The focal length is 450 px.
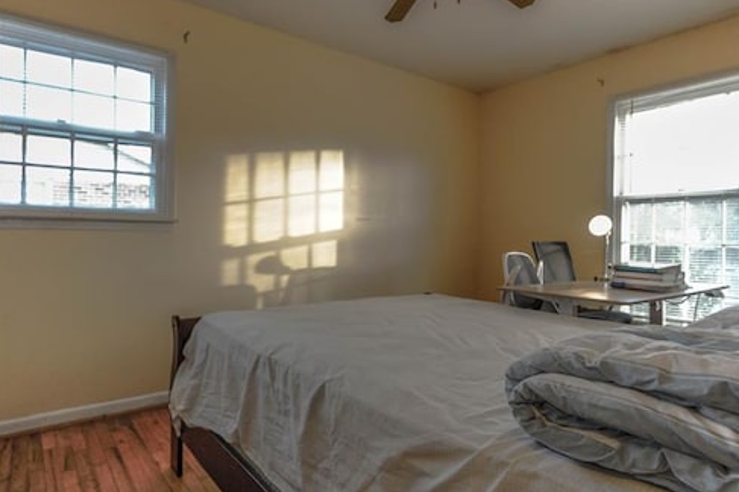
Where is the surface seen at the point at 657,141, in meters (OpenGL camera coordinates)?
(2.14, 0.78, -3.31)

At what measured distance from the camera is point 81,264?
2577 mm

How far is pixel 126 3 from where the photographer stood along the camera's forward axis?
268 centimetres

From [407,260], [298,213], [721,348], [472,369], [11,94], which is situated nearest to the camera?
[721,348]

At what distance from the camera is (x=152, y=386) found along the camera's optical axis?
281 cm

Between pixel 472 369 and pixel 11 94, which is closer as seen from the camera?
pixel 472 369

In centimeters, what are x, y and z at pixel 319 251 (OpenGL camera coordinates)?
(-39, -4, -351)

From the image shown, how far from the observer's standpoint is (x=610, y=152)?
139 inches

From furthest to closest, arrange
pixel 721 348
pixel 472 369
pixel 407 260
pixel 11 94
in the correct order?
pixel 407 260 → pixel 11 94 → pixel 472 369 → pixel 721 348

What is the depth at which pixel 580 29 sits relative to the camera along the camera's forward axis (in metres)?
3.13

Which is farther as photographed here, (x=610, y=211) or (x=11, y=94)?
(x=610, y=211)

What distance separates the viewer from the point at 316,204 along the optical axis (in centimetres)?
348

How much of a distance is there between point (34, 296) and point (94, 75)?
1.30 metres

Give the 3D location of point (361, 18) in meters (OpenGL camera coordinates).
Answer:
(-0.05, 1.55, -3.04)

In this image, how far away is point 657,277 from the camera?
8.43 feet

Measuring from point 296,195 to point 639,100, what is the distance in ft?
8.86

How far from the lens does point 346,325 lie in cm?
172

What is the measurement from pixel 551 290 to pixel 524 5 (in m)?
1.51

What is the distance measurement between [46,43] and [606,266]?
159 inches

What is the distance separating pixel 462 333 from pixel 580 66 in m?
3.12

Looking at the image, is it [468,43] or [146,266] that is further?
[468,43]

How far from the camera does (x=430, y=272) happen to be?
427 cm

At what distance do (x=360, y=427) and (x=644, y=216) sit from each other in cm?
324
